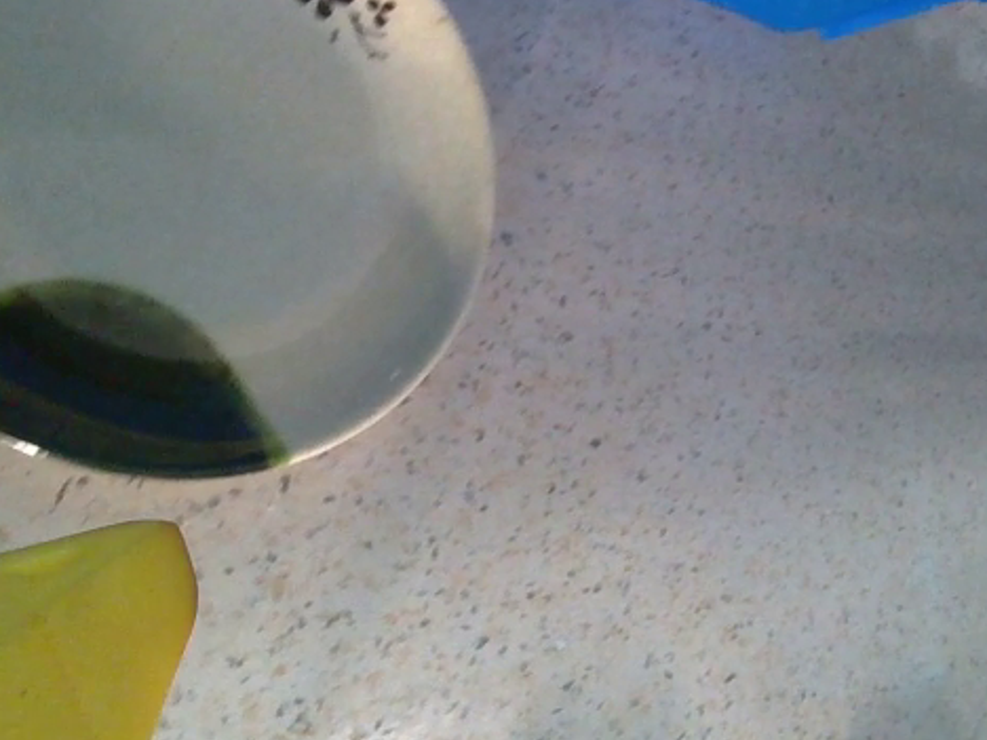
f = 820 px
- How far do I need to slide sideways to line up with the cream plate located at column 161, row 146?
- left 10.3 centimeters
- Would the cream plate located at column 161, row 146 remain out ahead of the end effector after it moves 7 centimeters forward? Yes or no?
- yes
